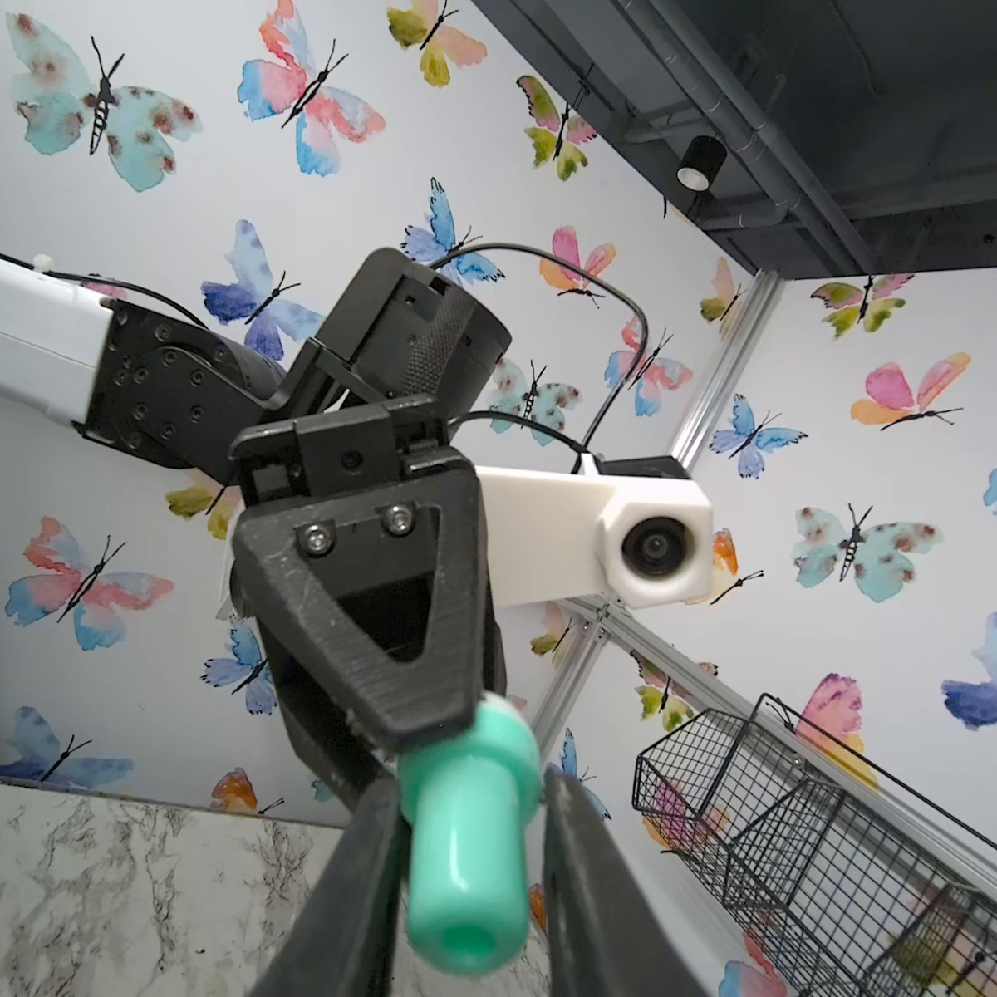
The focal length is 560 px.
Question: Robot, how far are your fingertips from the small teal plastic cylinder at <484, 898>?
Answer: The small teal plastic cylinder at <484, 898> is 0.031 m away.

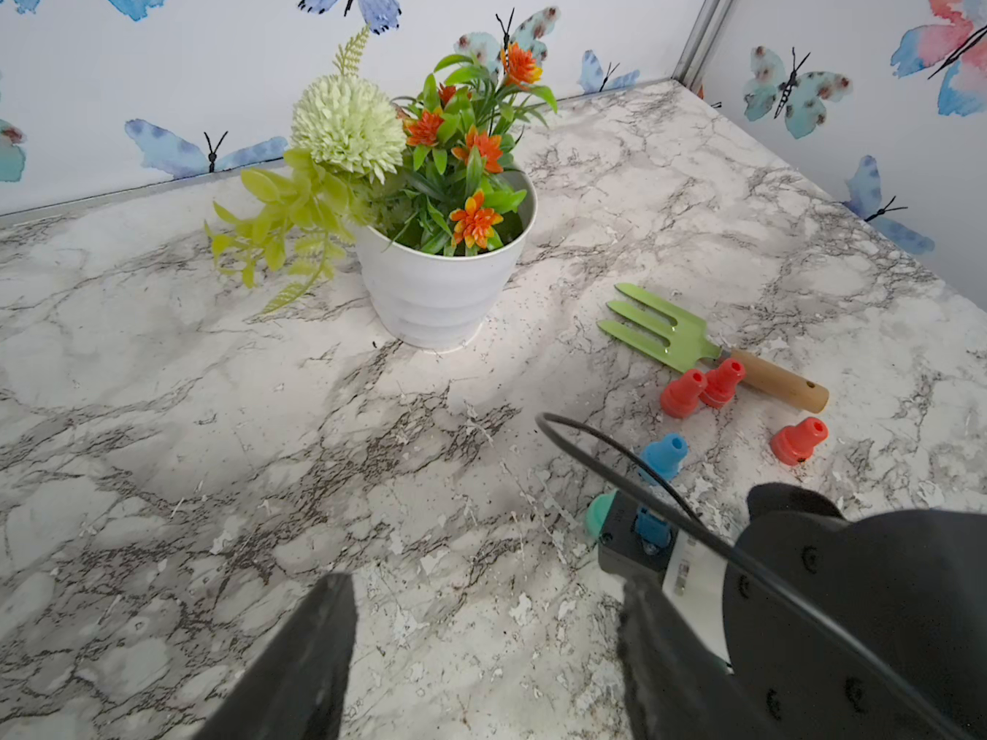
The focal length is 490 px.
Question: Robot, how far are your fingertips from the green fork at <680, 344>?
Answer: The green fork at <680, 344> is 0.384 m away.

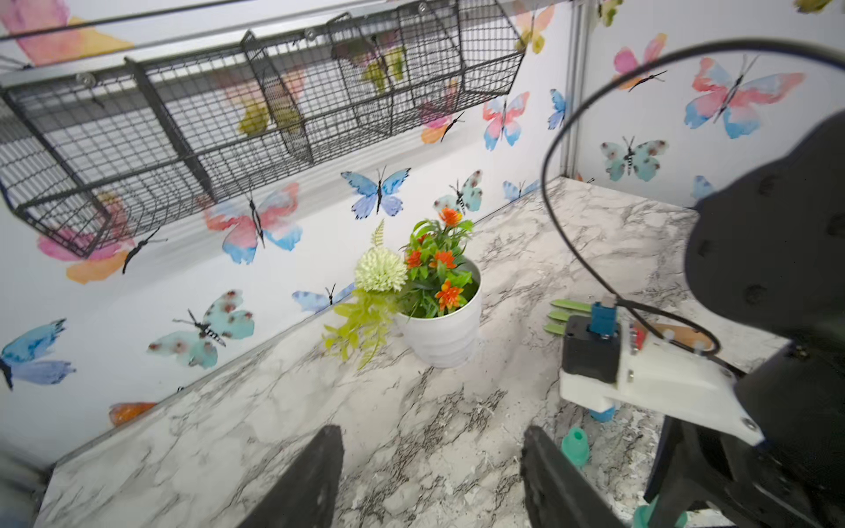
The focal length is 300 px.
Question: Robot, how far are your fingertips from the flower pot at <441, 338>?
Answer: The flower pot at <441, 338> is 0.272 m away.

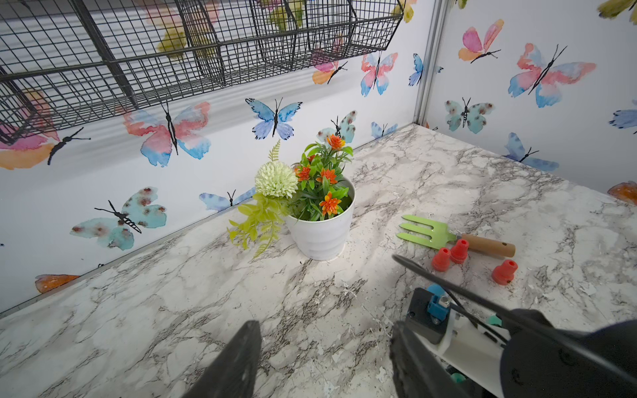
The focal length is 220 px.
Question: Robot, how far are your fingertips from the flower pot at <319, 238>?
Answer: The flower pot at <319, 238> is 0.257 m away.

